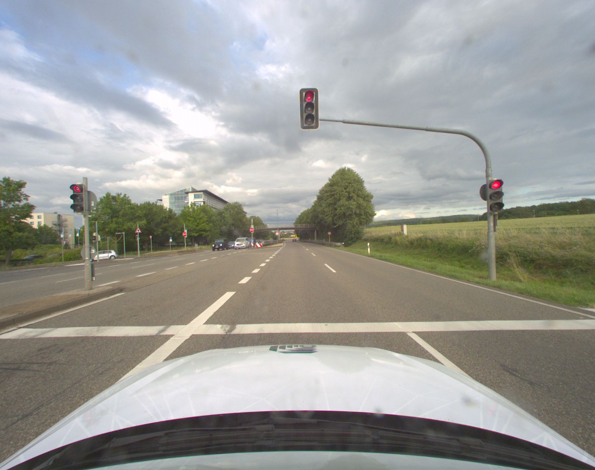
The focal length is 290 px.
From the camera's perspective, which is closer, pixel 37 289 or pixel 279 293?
pixel 279 293

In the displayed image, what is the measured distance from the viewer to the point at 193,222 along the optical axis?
77.1m

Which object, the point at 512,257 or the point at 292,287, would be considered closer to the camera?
the point at 292,287

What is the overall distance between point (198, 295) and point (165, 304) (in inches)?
40.7

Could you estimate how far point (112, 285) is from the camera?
10.1 meters

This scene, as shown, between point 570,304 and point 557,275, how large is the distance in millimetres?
5659

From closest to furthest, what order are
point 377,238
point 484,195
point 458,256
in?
point 484,195 → point 458,256 → point 377,238

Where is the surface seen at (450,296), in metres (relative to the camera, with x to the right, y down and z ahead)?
(3.83, 1.52, 7.34)

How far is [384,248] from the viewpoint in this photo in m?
31.4

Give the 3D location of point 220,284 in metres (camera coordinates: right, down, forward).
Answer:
(-2.60, 1.65, 9.62)

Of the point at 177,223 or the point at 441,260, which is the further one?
the point at 177,223

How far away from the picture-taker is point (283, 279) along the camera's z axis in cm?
1043

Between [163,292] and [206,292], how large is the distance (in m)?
1.26

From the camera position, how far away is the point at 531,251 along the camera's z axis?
40.9 ft

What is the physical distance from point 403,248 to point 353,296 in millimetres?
21260

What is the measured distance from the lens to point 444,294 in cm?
741

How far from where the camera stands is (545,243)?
12697 millimetres

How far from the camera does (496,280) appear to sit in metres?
9.08

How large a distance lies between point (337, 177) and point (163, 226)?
34680 mm

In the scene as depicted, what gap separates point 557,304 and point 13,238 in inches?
2280

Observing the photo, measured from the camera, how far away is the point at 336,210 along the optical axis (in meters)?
47.9

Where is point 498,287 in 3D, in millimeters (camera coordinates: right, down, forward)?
(5807, 1499, 8511)

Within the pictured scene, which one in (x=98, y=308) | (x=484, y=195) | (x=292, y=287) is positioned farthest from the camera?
(x=484, y=195)
